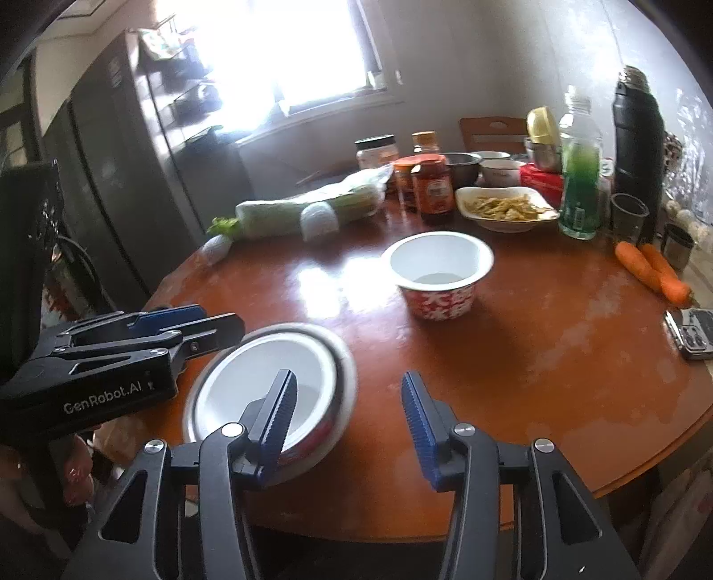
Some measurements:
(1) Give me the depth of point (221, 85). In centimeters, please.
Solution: Point (221, 85) sits about 88.7 cm away.
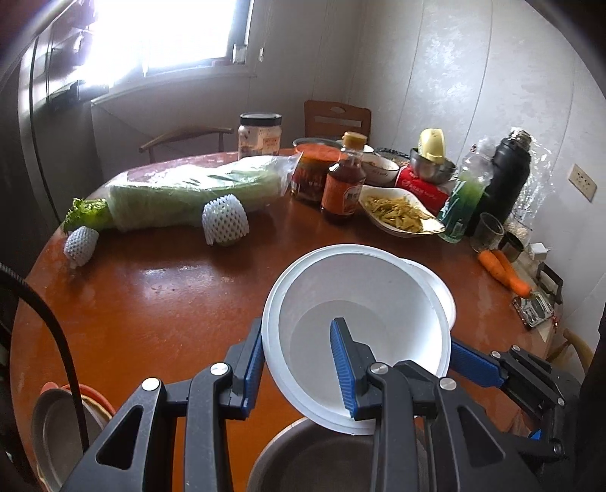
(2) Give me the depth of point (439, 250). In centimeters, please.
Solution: Point (439, 250) sits about 38.5 cm away.
